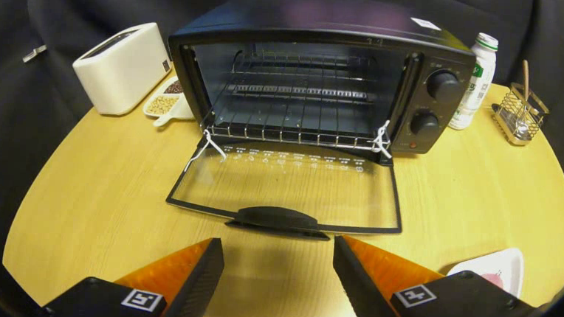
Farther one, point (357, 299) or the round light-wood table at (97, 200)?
round light-wood table at (97, 200)
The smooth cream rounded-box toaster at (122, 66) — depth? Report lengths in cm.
34.5
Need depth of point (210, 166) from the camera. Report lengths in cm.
32.5
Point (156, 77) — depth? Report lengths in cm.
44.9
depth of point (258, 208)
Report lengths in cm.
26.3
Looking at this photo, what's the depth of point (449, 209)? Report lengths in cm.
26.2
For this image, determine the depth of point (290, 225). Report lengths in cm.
24.8
